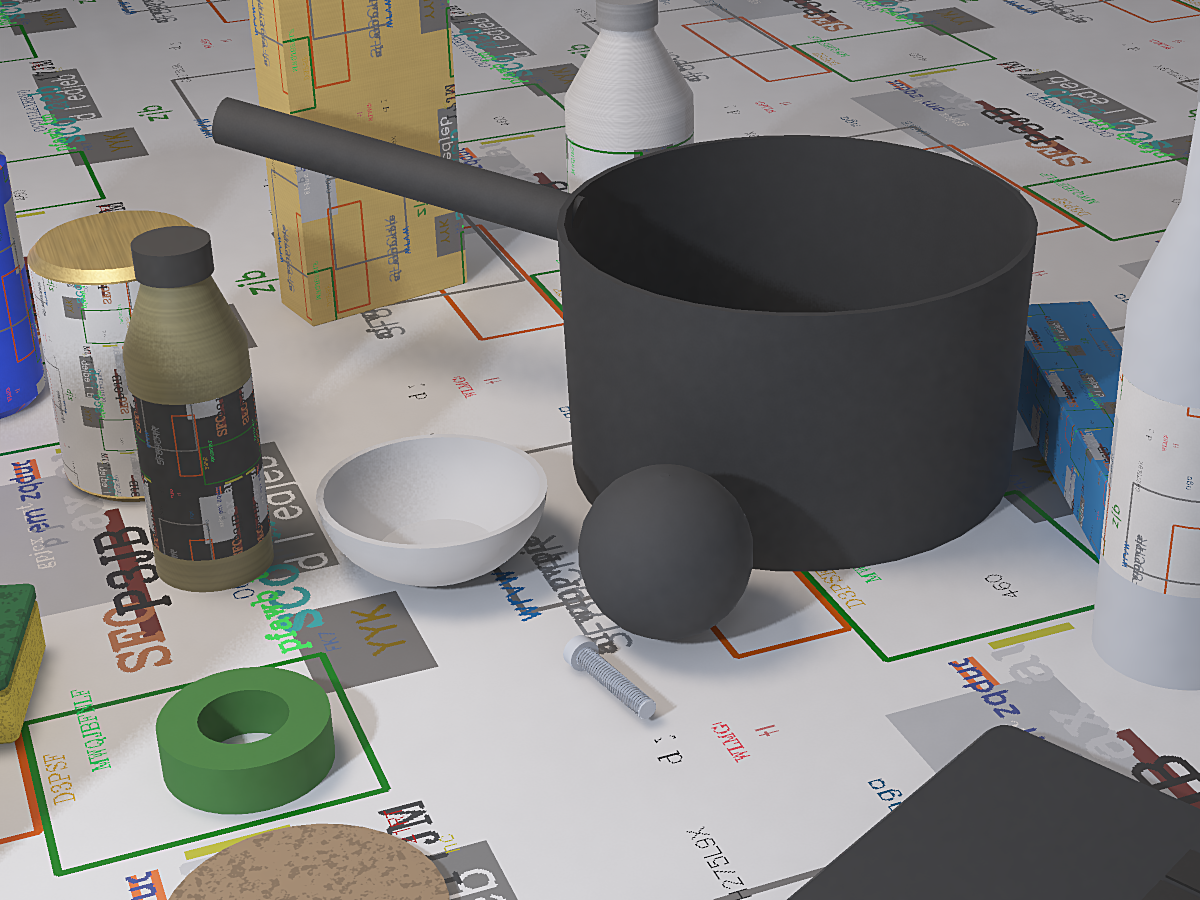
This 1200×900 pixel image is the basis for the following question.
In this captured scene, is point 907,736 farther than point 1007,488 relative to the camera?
No

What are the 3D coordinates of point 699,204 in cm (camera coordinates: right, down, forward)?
(4.6, -11.4, 93.1)

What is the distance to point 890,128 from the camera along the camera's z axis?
1267mm

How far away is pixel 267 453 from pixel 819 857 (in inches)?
14.31

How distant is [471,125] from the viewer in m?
1.29

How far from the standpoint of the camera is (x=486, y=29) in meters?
1.48

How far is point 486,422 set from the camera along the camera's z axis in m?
0.93

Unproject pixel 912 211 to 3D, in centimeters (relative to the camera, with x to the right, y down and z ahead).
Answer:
(14.3, -10.9, 91.7)

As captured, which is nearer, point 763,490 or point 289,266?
point 763,490

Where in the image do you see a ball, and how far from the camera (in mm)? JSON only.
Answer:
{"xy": [665, 552], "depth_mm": 727}

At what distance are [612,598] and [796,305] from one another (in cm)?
26.9

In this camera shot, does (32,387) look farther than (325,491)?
Yes

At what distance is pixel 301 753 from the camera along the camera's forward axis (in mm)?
682

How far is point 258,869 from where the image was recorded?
650mm

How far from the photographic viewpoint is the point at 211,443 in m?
0.78

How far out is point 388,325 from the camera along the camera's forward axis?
102.7 centimetres

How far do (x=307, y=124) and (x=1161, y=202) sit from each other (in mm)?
520

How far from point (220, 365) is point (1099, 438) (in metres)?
0.36
